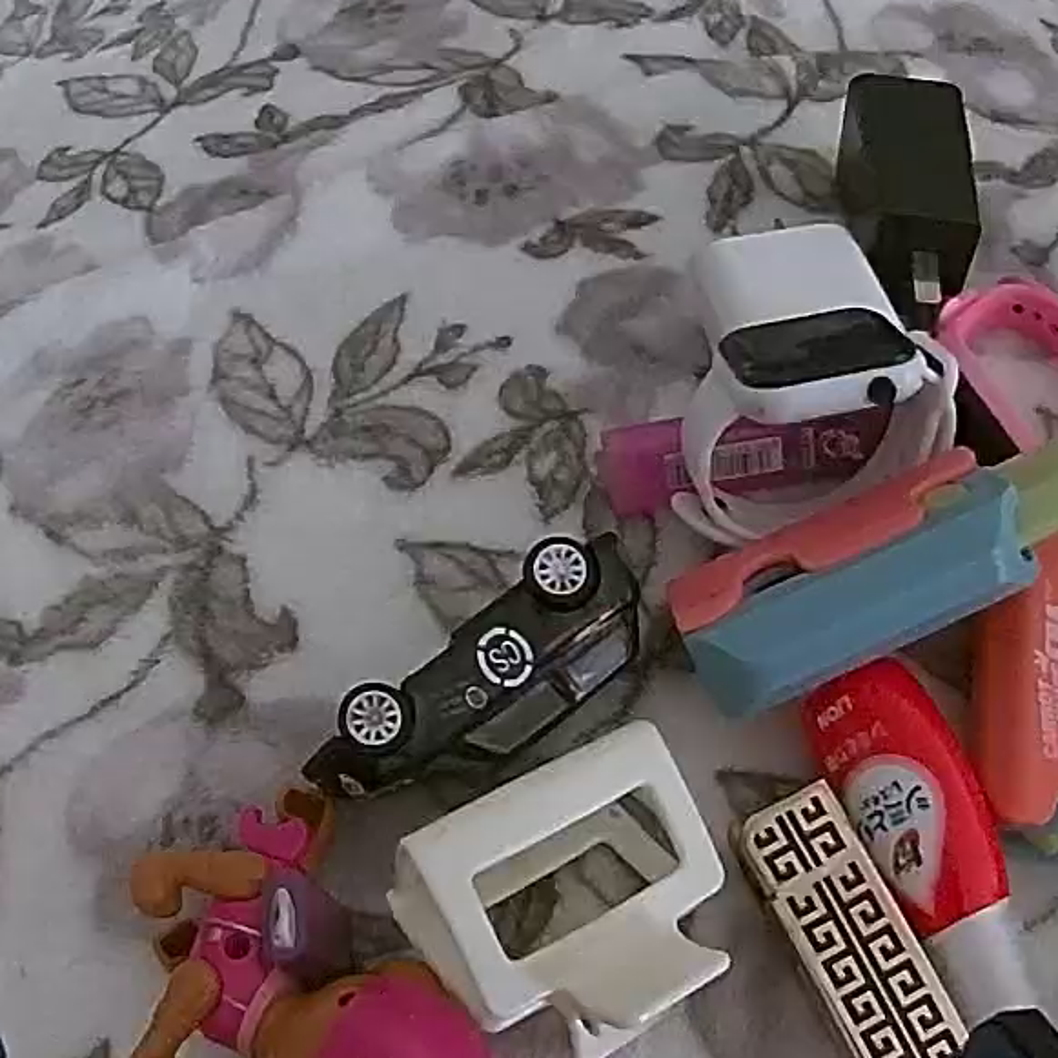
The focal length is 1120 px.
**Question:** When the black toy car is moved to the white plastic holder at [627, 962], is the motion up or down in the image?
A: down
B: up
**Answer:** A

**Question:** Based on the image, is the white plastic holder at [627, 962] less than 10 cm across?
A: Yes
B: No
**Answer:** A

